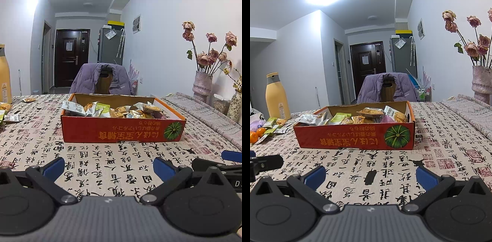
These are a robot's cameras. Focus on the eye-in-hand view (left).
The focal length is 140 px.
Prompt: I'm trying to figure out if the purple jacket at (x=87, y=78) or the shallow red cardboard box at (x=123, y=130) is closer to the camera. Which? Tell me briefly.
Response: The shallow red cardboard box is closer to the camera.

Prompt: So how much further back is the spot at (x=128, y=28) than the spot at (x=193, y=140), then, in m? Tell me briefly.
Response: Roughly 2.091 metres.

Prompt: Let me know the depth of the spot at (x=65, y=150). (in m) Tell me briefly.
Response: Roughly 0.289 metres.

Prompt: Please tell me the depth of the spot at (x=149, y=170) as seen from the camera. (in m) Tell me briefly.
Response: Close to 0.263 metres.

